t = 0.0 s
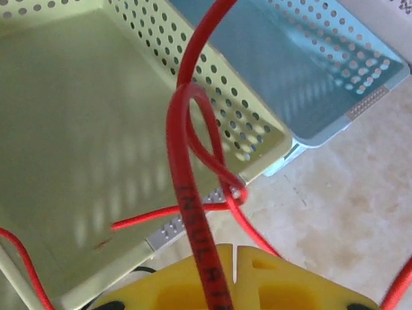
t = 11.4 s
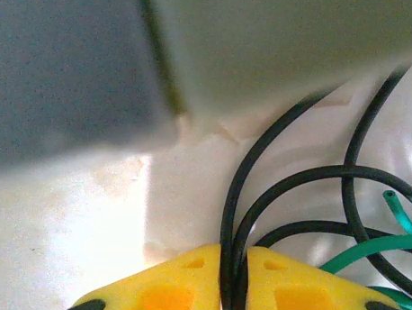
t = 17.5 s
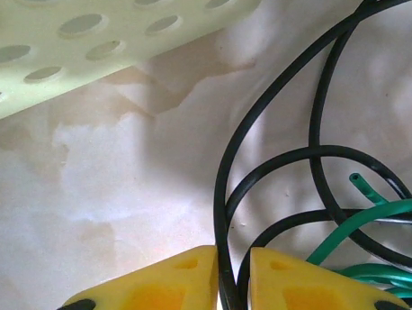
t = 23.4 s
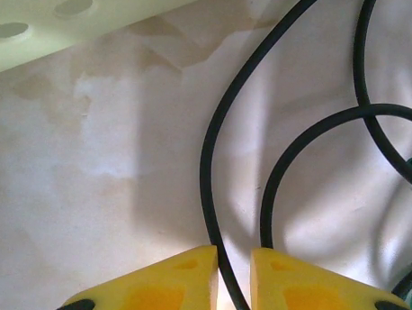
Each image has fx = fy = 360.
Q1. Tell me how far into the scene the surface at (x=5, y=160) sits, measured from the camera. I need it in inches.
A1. 4.0

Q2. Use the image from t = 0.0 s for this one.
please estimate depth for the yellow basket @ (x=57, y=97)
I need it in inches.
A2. 13.6

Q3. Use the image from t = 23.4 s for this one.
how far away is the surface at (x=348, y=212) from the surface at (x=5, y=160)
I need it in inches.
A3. 3.8

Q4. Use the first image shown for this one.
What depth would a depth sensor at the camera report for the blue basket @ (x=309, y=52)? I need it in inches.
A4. 18.5

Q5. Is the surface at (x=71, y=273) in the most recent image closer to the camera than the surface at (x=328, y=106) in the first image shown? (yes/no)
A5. yes

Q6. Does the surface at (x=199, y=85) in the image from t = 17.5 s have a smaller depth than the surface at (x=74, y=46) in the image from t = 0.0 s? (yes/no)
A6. yes

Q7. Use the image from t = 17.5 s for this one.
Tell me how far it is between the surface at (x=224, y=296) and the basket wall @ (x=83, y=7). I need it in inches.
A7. 3.0

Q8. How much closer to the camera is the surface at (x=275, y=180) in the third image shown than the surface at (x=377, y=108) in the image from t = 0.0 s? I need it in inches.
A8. 13.8

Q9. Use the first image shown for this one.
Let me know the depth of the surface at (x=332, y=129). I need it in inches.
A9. 11.8

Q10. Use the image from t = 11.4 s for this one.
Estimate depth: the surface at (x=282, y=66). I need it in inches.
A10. 3.9

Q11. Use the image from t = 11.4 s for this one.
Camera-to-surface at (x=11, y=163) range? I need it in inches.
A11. 3.7

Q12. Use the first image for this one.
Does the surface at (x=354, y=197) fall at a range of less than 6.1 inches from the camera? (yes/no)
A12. no

